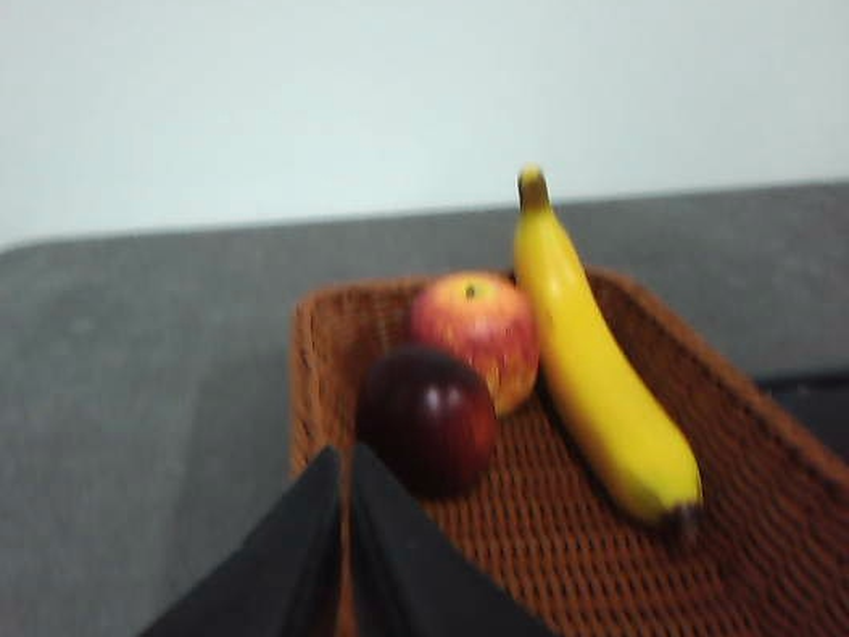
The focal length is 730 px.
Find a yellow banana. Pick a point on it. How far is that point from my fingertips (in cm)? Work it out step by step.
Where the fingertips would meet: at (351, 467), depth ≈ 12.3 cm
Yellow banana: at (596, 360), depth ≈ 35.1 cm
Ahead = object depth - fingertip depth = 35.1 - 12.3 = 22.8 cm
Right of the fingertips ≈ 11.9 cm
Down from the fingertips ≈ 0.3 cm
Distance = √(ahead² + right² + down²) = √(22.8² + 11.9² + 0.3²) = 25.7 cm
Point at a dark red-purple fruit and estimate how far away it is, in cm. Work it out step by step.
Position in the image: (429, 418)
Opposite edges: (375, 364), (484, 473)
Apparent size = √((484 - 375)² + (473 - 364)²) = 154 px
Real size ≈ 6.8 cm
Depth = focal length · real size / apparent size = 730 · 6.8 / 154 = 32.2 cm
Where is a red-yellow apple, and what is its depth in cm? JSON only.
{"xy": [477, 333], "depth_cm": 35.2}
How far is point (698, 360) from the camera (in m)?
0.33
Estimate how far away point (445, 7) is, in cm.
64.8
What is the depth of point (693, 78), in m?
0.70
